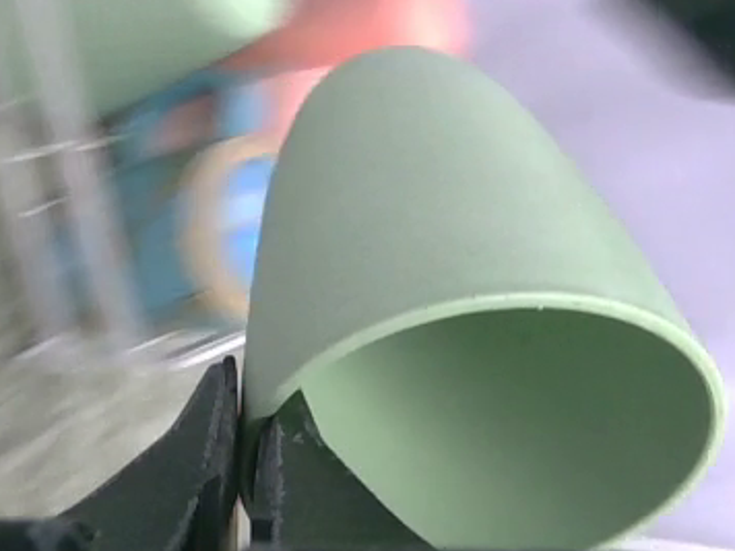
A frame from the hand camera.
- which is nearer, point (203, 261) or point (589, 483)
- The nearer to the camera, of point (203, 261) and point (589, 483), is point (589, 483).
- Distance of point (122, 102) from the lens, in inches?
- Relative to the camera, point (122, 102) sits at a depth of 14.5 in.
- how far away is point (122, 102) from point (62, 133)
I need it in inches.
- The actual distance between point (62, 133) and point (122, 102) is close to 1.2 in.
- What distance is there between point (667, 95) and point (203, 261), in inches?
- The Euclidean distance from point (667, 95) to point (203, 261) measures 21.4 in.
- Tell me: point (62, 133) or point (663, 395), which is nearer the camera?
- Of point (62, 133) and point (663, 395), the shallower in depth is point (663, 395).
- Estimate depth: point (667, 95). I need it in inches.
- Point (667, 95) is at a depth of 28.8 in.
- what is distance of point (502, 153) to the camera
I need it in inches.
- From the viewpoint of this photo, point (502, 153) is 5.5 in away.
